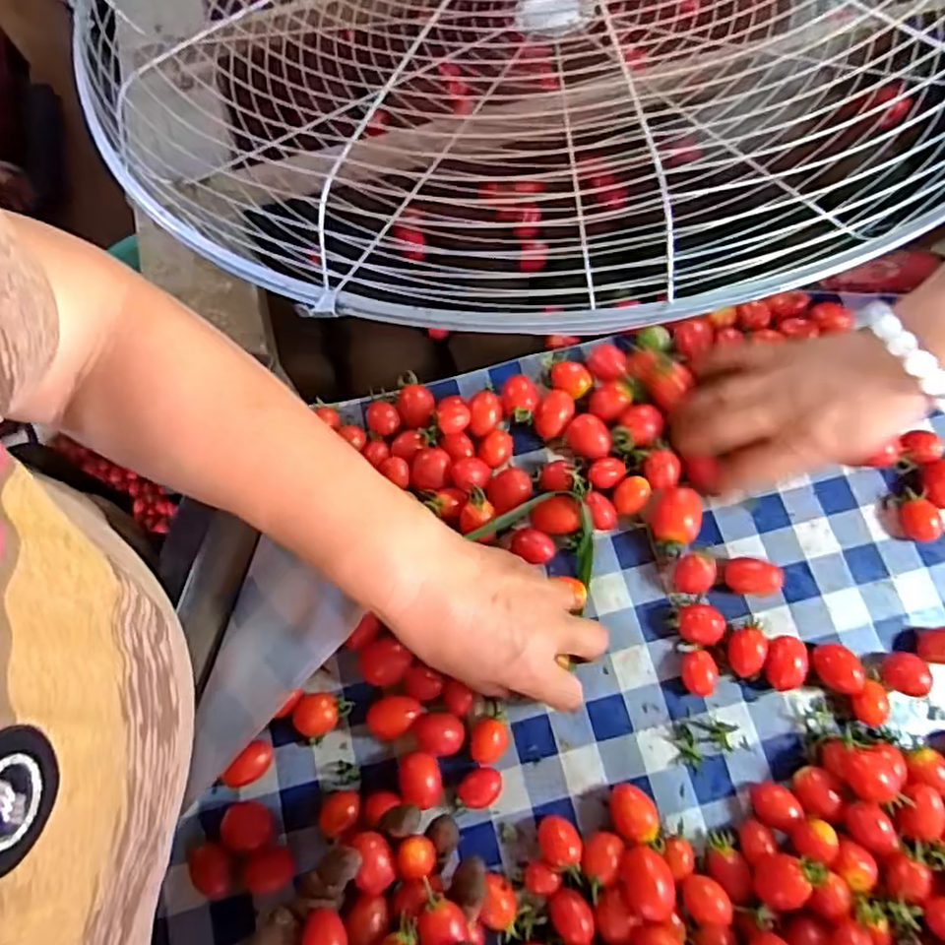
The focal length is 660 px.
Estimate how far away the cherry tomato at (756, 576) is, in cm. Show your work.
Edge pixels: (722, 573), (783, 579)
Real size ≈ 4.1 cm
Size in the image = √((783 − 722)² + (579 − 573)²) = 61 px
Depth = focal length × real size ÷ size in the image = 660 × 4.1 ÷ 61 = 44.4 cm
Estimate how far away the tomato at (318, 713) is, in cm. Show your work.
Edge pixels: (315, 693), (315, 740)
Real size ≈ 2.9 cm
Size in the image = 740 − 693 = 47 px
Depth = focal length × real size ÷ size in the image = 660 × 2.9 ÷ 47 = 40.7 cm
